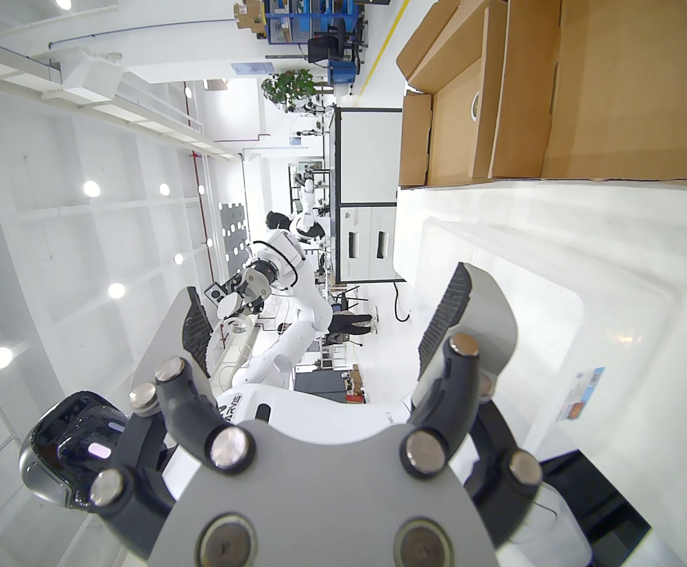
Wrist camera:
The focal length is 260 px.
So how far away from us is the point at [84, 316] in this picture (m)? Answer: 3.536 meters.
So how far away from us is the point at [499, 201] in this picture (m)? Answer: 0.379 meters.
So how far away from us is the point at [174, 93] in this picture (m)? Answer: 4.899 meters.
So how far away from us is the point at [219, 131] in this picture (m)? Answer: 5.922 meters.
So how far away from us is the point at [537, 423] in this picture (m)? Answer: 0.203 meters.
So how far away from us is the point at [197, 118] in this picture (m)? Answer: 5.636 meters.
